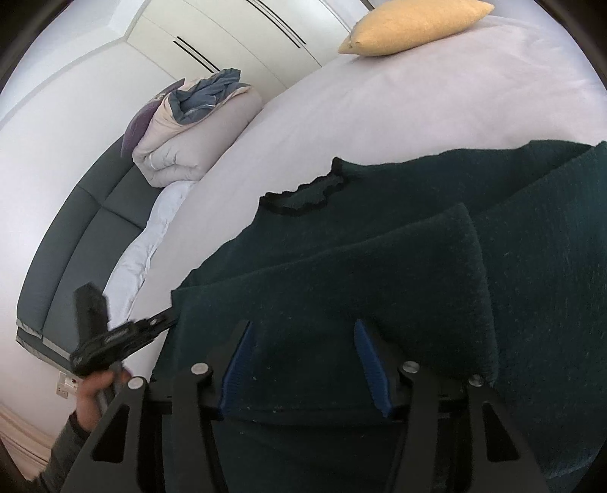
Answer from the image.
<question>Depth reading at the dark green sweater at (379, 265)? Round it. Tell me briefly.</question>
<answer>It's 12 cm away.</answer>
<question>Depth of point (166, 174) from the viewer? Round it. Tell me briefly.</question>
<answer>Around 101 cm.</answer>
<question>Say which is nearer to the lens: the white bed sheet at (417, 99) or the blue garment at (208, 94). Tell me briefly.</question>
<answer>the white bed sheet</answer>
<question>Depth of point (356, 275) from the viewer? Round it. Tell me briefly.</question>
<answer>Its depth is about 13 cm.</answer>
<question>the depth at point (360, 376)? Round it. Tell me briefly.</question>
<answer>Maybe 10 cm.</answer>
